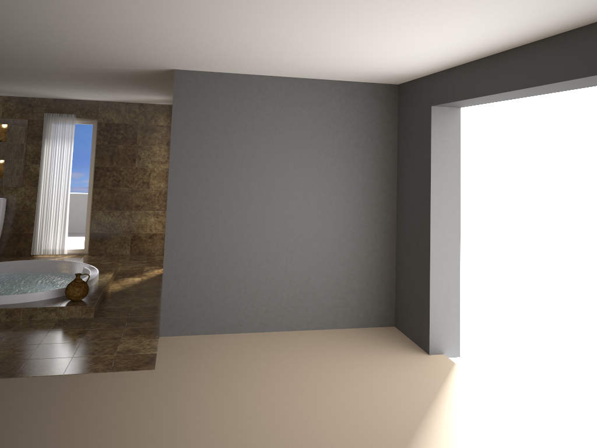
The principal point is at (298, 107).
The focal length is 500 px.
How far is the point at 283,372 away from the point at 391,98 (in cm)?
282

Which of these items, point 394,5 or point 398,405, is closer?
point 394,5

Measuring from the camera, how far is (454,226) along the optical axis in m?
4.59

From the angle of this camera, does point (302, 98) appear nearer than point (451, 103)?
No

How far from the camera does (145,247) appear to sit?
27.2 feet

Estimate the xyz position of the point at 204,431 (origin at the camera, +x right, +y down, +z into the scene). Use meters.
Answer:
(-0.58, 1.99, 3.10)

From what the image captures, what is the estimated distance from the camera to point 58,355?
13.6 ft

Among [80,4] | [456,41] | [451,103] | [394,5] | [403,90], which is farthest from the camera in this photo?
[403,90]

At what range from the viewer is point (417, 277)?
4724 mm

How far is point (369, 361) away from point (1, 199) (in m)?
6.12

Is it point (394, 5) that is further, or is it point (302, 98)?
point (302, 98)

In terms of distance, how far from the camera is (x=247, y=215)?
4920 millimetres

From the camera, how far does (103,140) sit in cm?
828

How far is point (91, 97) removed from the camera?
25.5 ft

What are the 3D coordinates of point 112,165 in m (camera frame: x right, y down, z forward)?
(-3.05, 0.95, 8.28)

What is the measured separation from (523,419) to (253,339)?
2.32 metres

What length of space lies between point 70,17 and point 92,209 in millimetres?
5842

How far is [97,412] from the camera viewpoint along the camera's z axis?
3.27m

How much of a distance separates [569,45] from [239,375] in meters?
3.32

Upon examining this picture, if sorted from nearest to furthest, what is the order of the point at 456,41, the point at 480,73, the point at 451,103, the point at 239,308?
1. the point at 456,41
2. the point at 480,73
3. the point at 451,103
4. the point at 239,308

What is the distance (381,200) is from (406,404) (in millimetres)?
2046

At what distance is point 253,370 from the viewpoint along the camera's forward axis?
4.00m

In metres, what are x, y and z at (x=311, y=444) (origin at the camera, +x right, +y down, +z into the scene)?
(0.07, 2.00, 2.99)
